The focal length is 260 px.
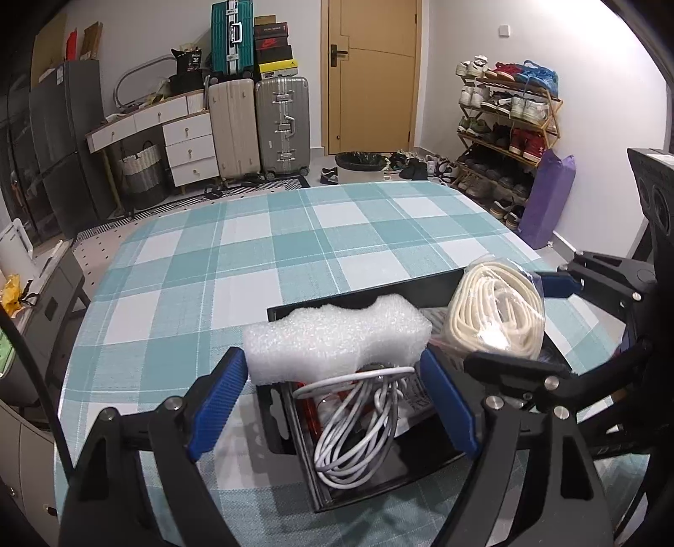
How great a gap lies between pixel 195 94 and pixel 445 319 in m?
1.830

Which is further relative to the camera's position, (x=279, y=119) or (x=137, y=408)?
(x=279, y=119)

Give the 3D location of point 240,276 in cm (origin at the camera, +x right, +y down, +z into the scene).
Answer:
(-11.0, -0.4, 28.5)

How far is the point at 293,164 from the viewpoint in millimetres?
1644

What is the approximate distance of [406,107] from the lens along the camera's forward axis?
1977 millimetres

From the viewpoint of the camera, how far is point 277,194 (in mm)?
459

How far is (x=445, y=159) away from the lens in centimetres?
174.1

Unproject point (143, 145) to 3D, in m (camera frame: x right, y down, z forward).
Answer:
(-1.508, -1.053, 1.407)

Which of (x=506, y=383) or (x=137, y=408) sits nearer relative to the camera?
(x=506, y=383)

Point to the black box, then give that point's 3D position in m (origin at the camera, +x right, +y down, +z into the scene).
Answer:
(421, 290), at (0.063, 0.008, 0.181)

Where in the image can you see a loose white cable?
[358, 429]

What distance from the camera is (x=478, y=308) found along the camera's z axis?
0.426ft

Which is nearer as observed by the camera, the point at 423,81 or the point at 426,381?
the point at 426,381

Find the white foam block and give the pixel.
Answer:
[337,337]

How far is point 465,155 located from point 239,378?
1.874 meters

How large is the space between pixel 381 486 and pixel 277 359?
0.375 ft

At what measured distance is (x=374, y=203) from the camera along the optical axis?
429 millimetres

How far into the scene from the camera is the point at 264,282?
278 mm

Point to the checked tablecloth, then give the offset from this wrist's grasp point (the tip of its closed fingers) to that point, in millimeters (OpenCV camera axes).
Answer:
[253,253], offset (-105, -69, 189)

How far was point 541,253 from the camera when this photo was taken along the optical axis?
110.5 cm

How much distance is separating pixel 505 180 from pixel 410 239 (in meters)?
1.303
